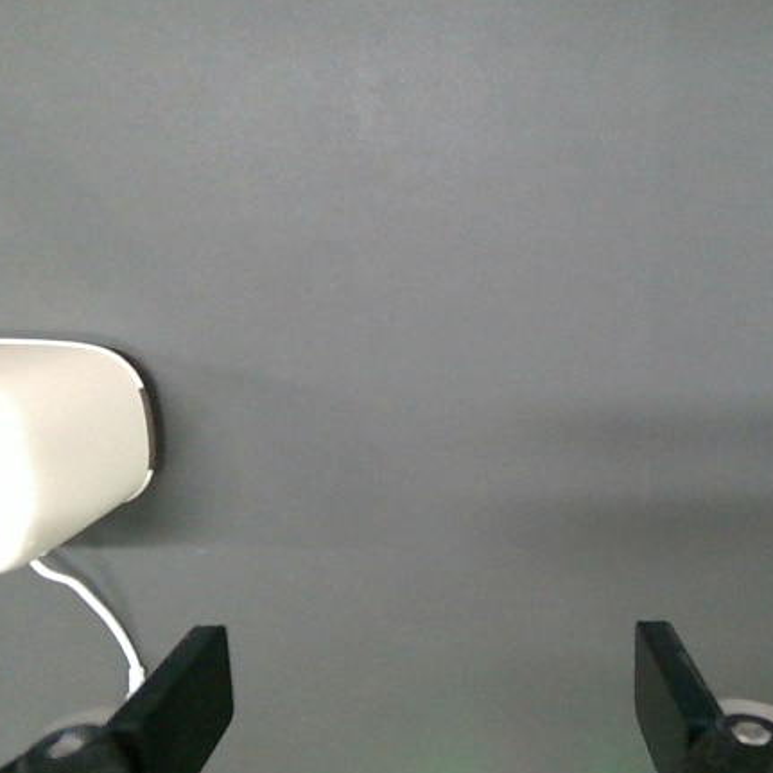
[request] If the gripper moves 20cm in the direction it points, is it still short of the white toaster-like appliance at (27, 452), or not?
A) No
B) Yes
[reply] B)
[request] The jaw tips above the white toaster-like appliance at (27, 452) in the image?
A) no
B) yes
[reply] A)
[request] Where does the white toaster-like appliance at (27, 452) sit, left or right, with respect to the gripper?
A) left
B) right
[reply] A)
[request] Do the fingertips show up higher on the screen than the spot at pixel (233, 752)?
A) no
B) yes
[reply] B)
